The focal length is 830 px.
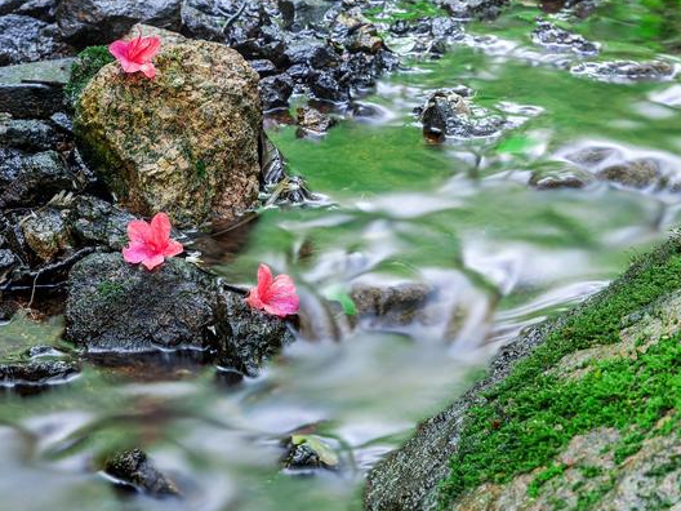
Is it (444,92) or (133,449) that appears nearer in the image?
(133,449)

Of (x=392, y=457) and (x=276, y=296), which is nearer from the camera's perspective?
(x=392, y=457)

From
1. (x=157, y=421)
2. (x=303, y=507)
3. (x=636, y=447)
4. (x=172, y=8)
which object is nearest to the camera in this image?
(x=636, y=447)

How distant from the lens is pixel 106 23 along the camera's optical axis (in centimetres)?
799

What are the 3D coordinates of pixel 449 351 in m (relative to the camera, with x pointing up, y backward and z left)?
(-0.52, -4.57, -0.59)

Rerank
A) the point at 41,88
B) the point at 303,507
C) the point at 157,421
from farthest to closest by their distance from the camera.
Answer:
the point at 41,88
the point at 157,421
the point at 303,507

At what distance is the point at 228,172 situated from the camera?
5745 millimetres

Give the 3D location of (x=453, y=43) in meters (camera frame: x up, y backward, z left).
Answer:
(2.40, -9.45, -1.28)

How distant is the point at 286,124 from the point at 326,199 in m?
1.47

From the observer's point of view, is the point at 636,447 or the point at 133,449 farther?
the point at 133,449

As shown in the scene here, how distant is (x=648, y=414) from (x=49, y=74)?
19.5ft

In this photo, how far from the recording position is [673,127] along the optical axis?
723cm

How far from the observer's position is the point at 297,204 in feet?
19.6

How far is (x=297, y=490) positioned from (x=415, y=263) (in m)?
2.22

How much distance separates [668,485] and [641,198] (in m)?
4.54

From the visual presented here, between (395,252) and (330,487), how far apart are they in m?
2.30

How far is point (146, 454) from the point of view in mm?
3526

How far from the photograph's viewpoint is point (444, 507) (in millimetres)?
2554

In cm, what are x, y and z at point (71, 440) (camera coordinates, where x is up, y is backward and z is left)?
(-85, -378, 123)

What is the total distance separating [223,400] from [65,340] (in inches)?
39.2

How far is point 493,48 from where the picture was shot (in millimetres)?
9290

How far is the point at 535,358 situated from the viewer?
9.93 ft

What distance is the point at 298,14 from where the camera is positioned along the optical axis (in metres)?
9.94
